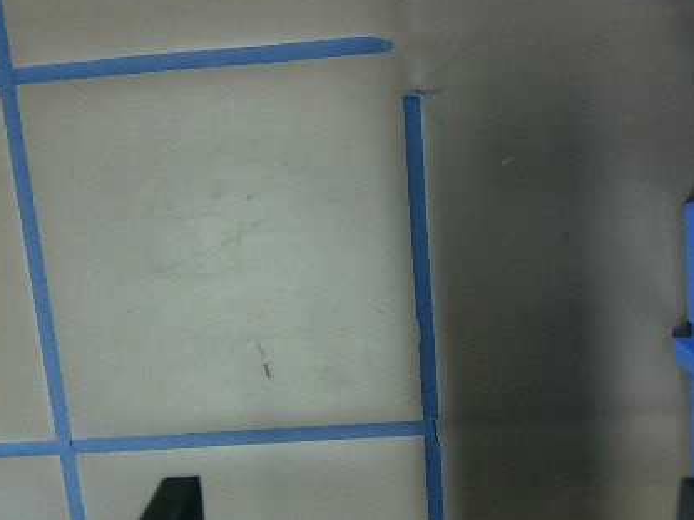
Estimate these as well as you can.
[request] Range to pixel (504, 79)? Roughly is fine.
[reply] Somewhere near 446mm.
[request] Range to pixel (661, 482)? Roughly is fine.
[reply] Somewhere near 493mm.
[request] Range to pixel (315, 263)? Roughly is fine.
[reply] Somewhere near 478mm.
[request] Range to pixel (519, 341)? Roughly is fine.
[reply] Somewhere near 480mm.
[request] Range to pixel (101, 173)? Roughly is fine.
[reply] Somewhere near 475mm.
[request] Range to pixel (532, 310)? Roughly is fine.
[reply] Somewhere near 474mm.
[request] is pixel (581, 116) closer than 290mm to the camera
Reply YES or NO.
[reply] NO.
